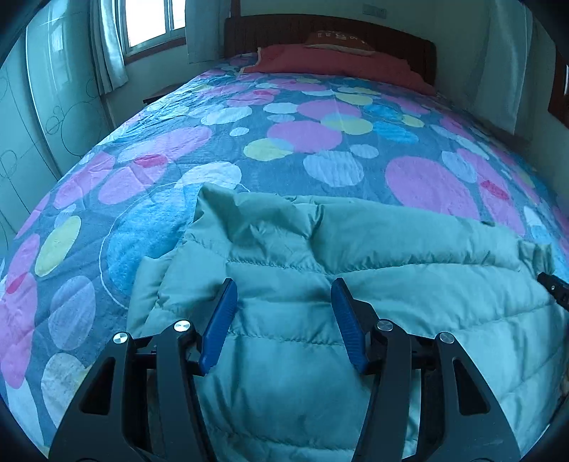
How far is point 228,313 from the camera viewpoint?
0.323 feet

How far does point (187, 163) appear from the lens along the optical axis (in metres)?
0.268

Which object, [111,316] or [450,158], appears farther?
[450,158]

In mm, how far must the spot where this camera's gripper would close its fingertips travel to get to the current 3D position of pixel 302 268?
15

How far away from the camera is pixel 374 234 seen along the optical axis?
0.132m

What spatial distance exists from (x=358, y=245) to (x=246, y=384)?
103mm

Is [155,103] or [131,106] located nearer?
[155,103]

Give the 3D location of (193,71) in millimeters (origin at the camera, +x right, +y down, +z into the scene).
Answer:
(-688, -1188, 1218)

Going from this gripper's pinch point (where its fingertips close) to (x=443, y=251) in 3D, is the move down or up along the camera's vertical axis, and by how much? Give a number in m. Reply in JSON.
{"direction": "up", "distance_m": 0.020}

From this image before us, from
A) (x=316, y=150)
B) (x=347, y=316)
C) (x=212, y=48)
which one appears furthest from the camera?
(x=212, y=48)

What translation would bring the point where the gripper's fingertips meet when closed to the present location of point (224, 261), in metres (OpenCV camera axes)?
(-0.038, -0.015, 0.002)

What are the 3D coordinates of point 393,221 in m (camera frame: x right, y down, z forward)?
(0.073, -0.006, 0.135)

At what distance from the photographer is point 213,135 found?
0.326 metres

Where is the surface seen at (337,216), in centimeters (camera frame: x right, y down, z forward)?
(3.4, -0.8, 14.0)

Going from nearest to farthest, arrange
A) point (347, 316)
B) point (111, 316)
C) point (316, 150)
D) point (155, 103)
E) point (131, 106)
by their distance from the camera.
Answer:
point (347, 316), point (111, 316), point (316, 150), point (155, 103), point (131, 106)

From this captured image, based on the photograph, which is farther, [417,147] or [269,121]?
[269,121]

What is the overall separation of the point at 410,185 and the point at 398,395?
0.847 ft

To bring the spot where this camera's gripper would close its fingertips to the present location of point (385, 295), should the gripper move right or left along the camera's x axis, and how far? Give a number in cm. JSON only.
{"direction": "right", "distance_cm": 5.9}

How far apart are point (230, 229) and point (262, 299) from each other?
51mm

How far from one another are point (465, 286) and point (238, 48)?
1.609 meters

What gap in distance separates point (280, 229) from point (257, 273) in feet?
0.103

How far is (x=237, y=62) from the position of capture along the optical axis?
1.012 m

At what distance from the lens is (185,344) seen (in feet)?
0.211

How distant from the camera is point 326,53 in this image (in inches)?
31.16

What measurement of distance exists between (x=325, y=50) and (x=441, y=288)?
114.3 centimetres

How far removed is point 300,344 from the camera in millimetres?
105

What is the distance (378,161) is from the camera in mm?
272
